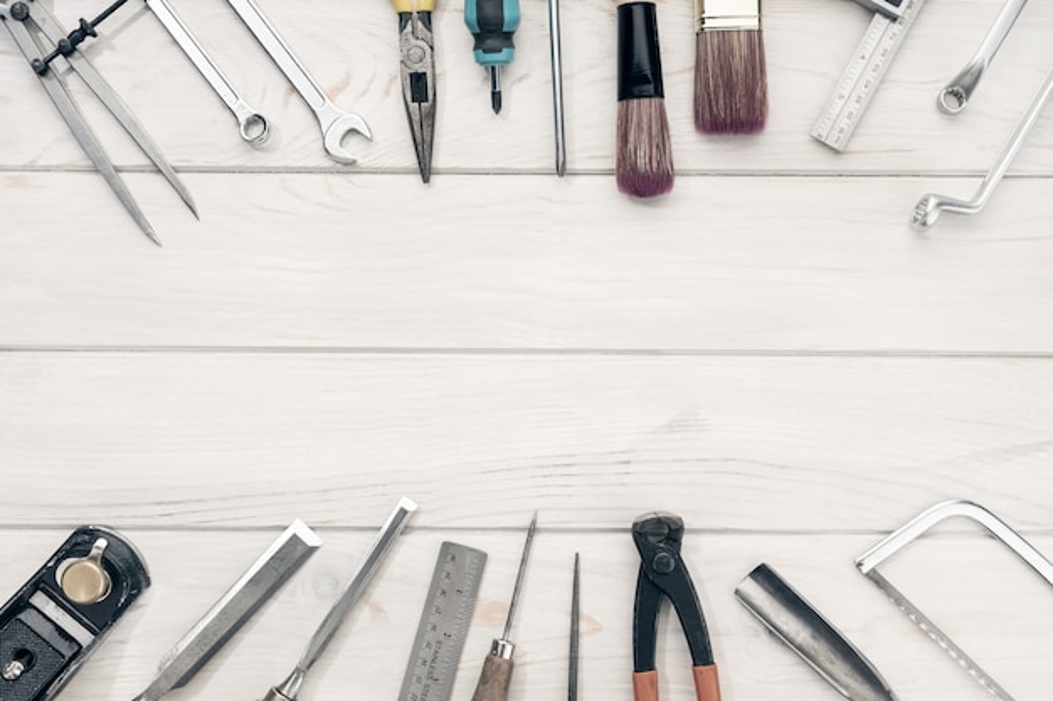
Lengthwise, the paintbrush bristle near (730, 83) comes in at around six centimetres.
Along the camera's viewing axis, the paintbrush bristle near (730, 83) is eighty-eight centimetres out.
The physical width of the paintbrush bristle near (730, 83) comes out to four centimetres.
